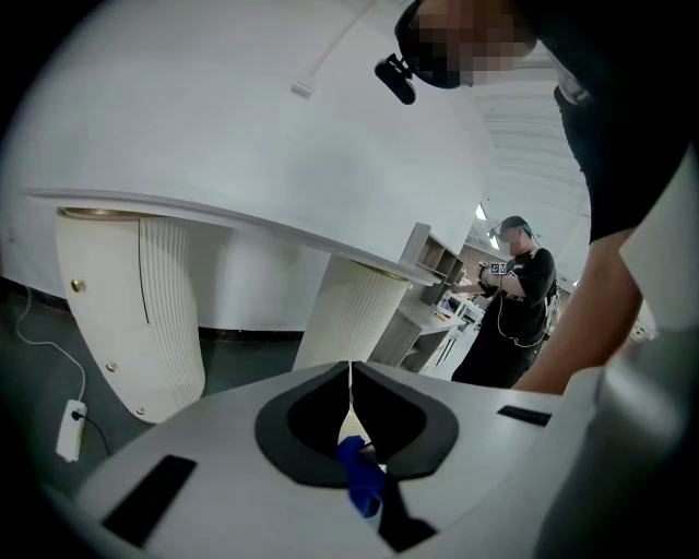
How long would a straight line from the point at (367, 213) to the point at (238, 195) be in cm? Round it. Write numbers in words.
Sixty-six centimetres.
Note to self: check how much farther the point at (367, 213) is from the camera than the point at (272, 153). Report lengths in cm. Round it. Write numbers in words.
Thirty-five centimetres.
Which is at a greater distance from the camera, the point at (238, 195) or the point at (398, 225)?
The point at (398, 225).
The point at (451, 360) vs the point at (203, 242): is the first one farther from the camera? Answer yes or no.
Yes.
